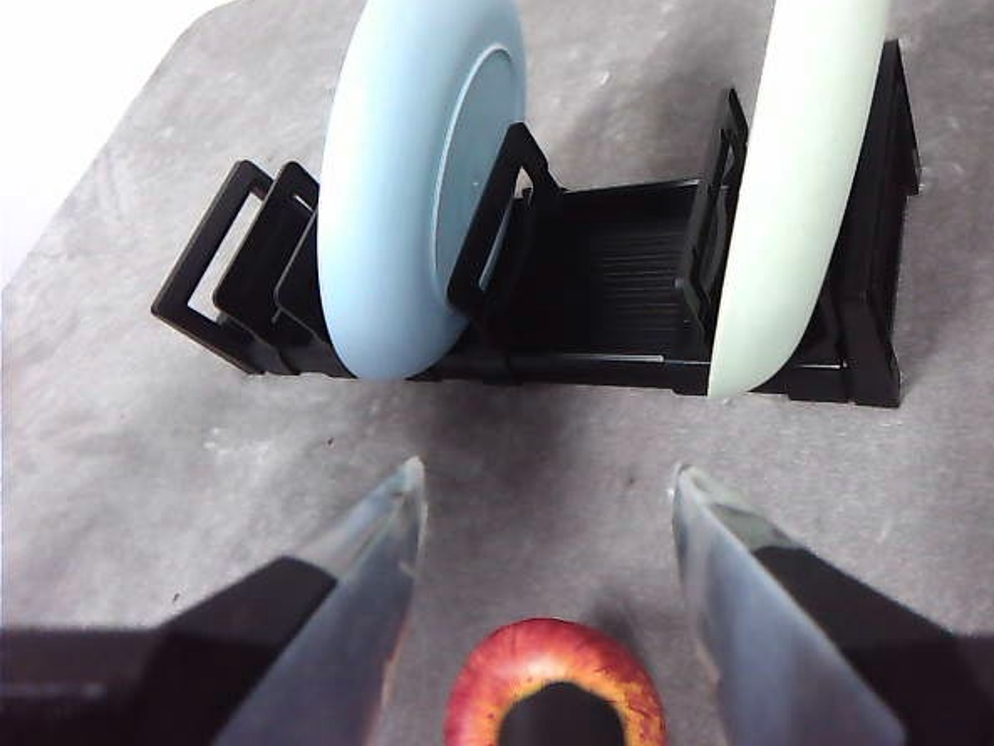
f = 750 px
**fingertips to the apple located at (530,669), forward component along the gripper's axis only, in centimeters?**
7.5

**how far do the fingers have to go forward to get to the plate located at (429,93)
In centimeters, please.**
16.4

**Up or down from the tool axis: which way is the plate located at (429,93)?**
up

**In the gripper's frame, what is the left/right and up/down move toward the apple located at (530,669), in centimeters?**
0.6 to the left, 11.6 down

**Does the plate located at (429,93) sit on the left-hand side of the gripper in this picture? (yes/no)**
Yes

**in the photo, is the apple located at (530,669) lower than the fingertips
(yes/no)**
Yes

